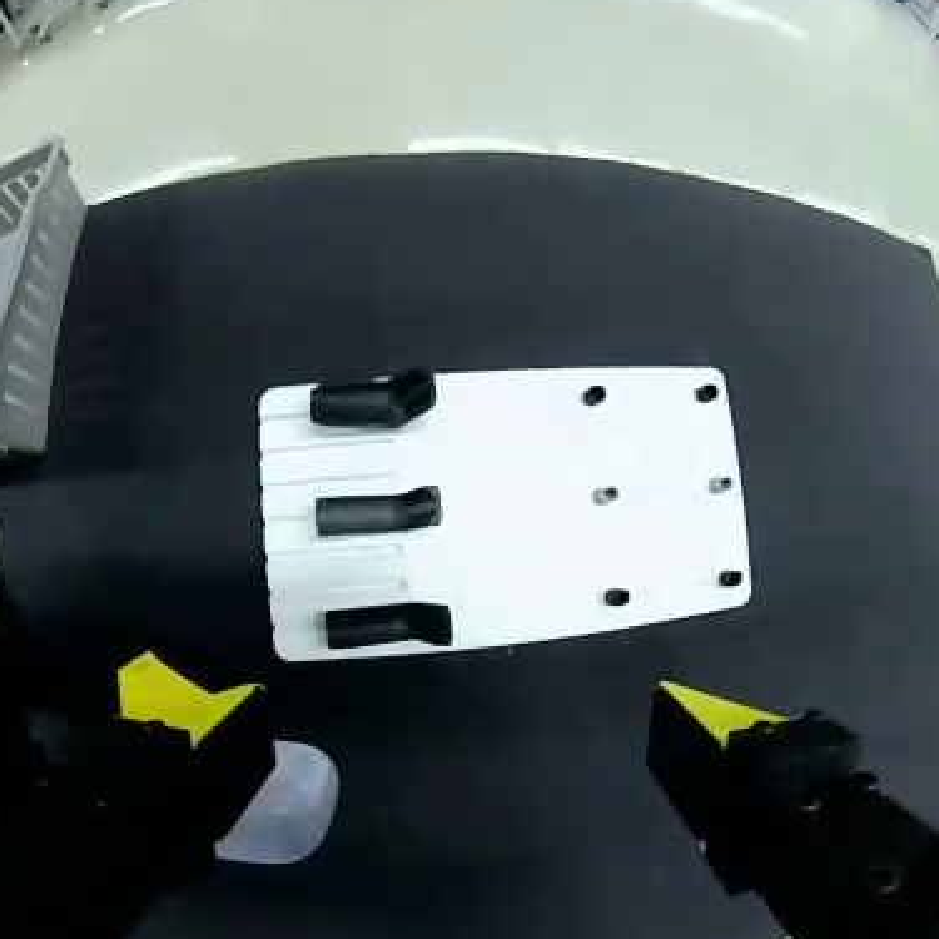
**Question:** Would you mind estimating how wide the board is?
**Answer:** 0.161 m

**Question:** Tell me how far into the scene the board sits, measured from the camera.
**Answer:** 0.306 m

